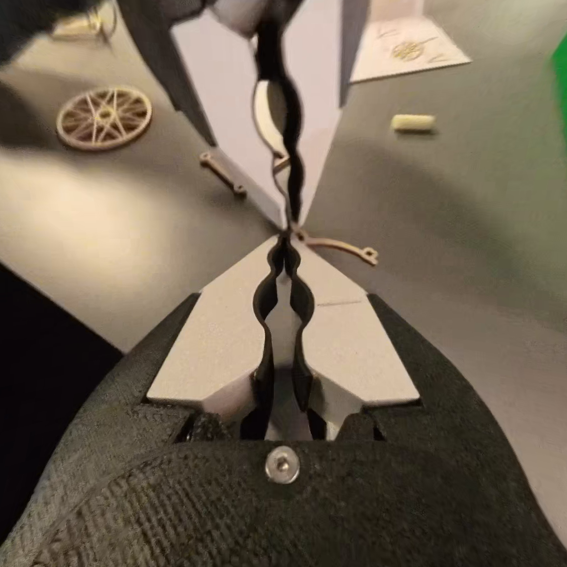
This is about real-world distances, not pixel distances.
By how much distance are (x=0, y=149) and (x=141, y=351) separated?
0.745 ft

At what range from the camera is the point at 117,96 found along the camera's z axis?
21.8 centimetres

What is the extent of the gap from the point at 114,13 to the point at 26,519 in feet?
1.312

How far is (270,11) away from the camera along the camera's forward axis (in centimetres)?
11.3

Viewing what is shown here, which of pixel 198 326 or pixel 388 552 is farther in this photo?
pixel 198 326

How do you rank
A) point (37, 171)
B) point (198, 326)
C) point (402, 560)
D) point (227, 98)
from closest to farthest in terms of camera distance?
point (402, 560)
point (198, 326)
point (227, 98)
point (37, 171)

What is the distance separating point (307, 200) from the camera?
0.498 feet

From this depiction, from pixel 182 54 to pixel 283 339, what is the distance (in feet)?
0.408

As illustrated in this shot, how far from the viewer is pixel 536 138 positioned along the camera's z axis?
21.0 cm

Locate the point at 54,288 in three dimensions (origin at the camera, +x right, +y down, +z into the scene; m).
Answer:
(-0.122, 0.002, 0.155)

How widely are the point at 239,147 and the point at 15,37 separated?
0.581 feet

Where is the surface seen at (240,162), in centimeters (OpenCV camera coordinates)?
(-1.9, -5.5, 12.6)

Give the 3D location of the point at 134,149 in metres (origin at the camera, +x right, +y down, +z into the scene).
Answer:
(-0.105, -0.096, 0.198)

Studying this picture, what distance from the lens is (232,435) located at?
3.15 inches

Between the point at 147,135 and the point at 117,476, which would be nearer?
the point at 117,476

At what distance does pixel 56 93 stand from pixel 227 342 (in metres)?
0.275

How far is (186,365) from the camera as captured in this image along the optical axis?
0.243 feet

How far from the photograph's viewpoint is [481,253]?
0.169m

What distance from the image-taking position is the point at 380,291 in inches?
6.21

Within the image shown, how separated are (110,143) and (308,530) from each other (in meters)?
0.233

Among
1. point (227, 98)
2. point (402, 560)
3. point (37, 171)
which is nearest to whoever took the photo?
point (402, 560)

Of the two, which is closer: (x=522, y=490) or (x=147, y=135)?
(x=522, y=490)

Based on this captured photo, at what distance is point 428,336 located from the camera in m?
0.148
